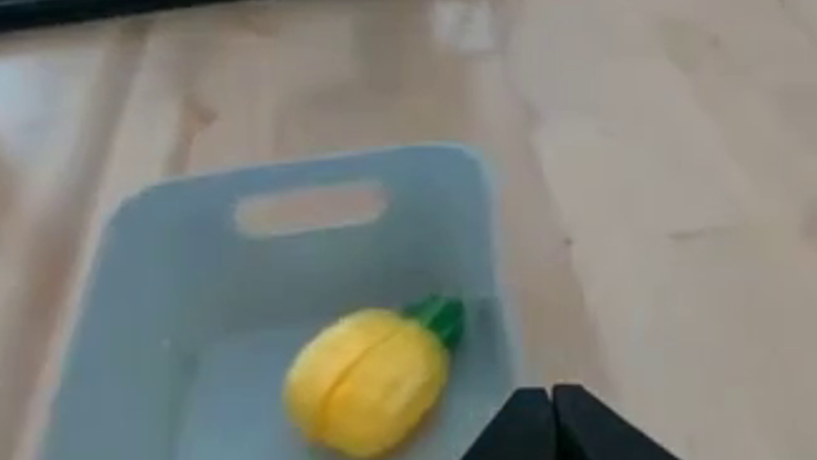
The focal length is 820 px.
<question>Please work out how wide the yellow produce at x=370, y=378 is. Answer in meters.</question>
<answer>Maybe 0.050 meters.</answer>
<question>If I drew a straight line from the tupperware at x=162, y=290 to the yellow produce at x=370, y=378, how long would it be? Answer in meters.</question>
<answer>Straight line: 0.091 meters.</answer>
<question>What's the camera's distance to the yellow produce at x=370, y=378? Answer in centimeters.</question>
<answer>Roughly 27.8 centimeters.</answer>
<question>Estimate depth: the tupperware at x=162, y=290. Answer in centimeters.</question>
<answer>Maybe 30.5 centimeters.</answer>
